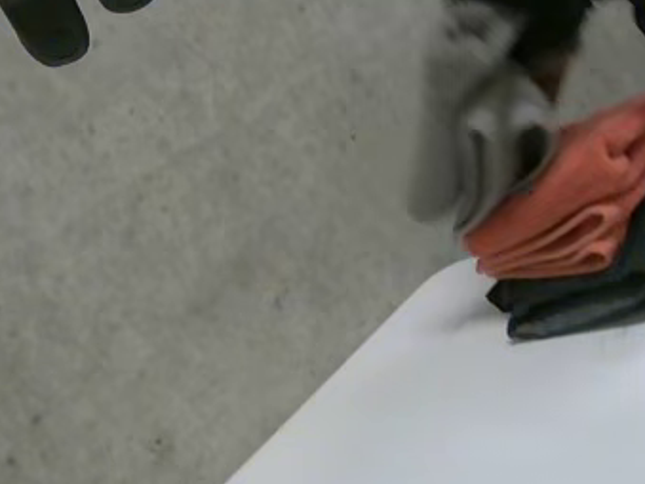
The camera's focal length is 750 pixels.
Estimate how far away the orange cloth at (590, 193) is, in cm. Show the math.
True size ≈ 7.4 cm
Opposite edges: (553, 160), (627, 226)
Size in the image = √((627 − 553)² + (226 − 160)²) = 99 px
Depth = focal length × true size ÷ size in the image = 750 × 7.4 ÷ 99 = 56.1 cm
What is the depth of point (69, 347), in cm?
69.4
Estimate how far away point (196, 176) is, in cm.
82.0
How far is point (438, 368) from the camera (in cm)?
69.4
